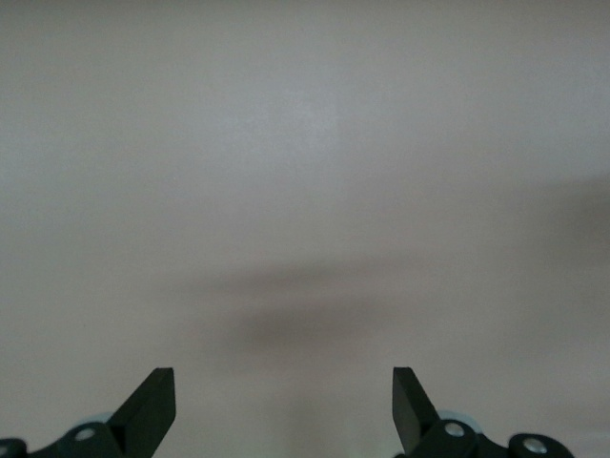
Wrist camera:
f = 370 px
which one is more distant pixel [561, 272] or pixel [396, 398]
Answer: Pixel [561, 272].
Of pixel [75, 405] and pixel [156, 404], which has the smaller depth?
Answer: Pixel [156, 404].
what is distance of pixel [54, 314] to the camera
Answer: 24.2 inches.
